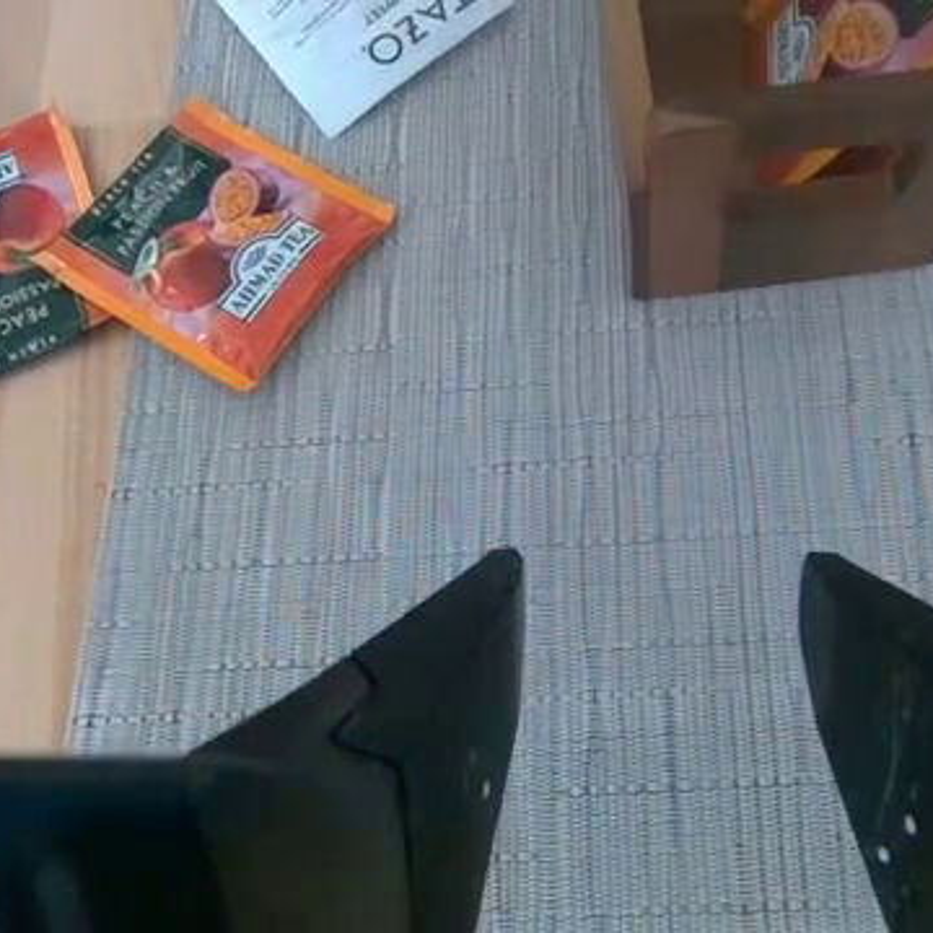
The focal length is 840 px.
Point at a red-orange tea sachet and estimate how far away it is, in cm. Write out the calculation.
Position in the image: (213, 244)
Opposite edges: (140, 331), (289, 151)
Apparent size = sqrt((289 - 140)**2 + (331 - 151)**2) = 234 px
Actual size ~ 6.5 cm
Distance from the camera = focal length * actual size / apparent size = 840 * 6.5 / 234 = 23.3 cm
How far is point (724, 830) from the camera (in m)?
0.18
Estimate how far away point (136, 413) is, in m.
0.22
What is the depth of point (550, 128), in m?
0.23
